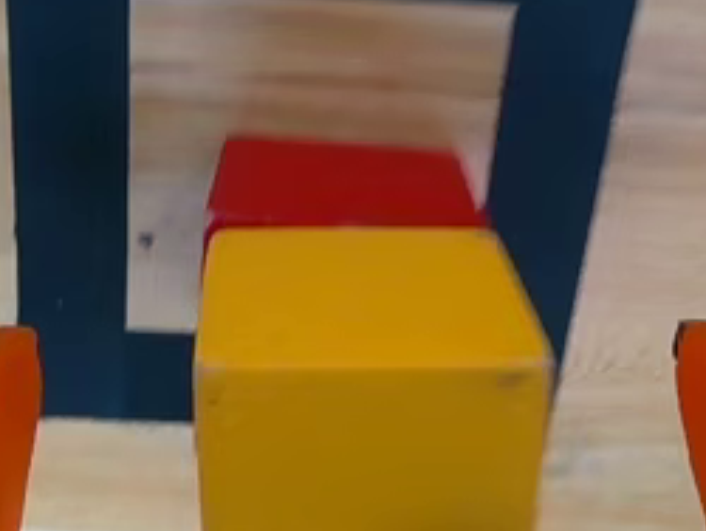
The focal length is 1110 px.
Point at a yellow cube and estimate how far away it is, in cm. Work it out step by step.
Pixel: (371, 419)
Edges: (196, 433), (546, 433)
Apparent size = 546 - 196 = 350 px
Real size ≈ 3.7 cm
Distance from the camera = focal length * real size / apparent size = 1110 * 3.7 / 350 = 11.7 cm
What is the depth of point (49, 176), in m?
0.19
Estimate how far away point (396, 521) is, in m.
0.12
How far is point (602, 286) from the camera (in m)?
0.20
